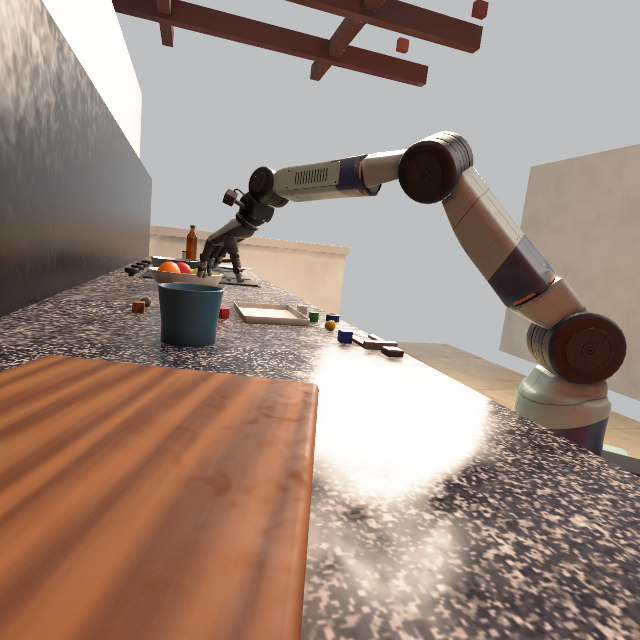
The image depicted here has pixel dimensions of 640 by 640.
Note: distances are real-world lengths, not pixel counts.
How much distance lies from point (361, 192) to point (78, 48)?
1.908 m

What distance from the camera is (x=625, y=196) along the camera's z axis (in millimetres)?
4409

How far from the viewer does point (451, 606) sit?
0.227 metres

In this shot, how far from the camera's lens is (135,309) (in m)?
0.966

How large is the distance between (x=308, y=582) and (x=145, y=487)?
0.382ft

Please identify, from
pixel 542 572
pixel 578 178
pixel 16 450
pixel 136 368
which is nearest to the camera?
pixel 542 572

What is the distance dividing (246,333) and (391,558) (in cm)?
65.7

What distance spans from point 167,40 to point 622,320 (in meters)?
5.259

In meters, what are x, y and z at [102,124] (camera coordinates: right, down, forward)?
(-0.788, -0.709, 1.554)

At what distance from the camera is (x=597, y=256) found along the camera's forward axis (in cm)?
467.4

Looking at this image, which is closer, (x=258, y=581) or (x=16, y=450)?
(x=258, y=581)

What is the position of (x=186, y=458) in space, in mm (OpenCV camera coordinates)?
(-97, 101, 312)

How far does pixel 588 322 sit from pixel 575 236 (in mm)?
5068

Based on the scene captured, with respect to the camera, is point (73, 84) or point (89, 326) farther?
point (73, 84)

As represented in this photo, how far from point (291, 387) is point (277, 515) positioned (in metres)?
0.245

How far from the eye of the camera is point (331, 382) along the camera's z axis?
60.2 cm

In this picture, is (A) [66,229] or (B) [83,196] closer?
(A) [66,229]

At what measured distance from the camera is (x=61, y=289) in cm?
116.0

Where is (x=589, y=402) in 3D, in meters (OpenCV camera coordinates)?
(0.431, 0.132, 0.686)

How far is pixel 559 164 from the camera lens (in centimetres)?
522.6

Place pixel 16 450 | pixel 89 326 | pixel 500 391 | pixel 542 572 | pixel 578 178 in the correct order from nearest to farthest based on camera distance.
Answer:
1. pixel 542 572
2. pixel 16 450
3. pixel 89 326
4. pixel 500 391
5. pixel 578 178

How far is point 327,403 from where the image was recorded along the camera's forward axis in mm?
516

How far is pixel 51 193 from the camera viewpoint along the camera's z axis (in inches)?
40.64
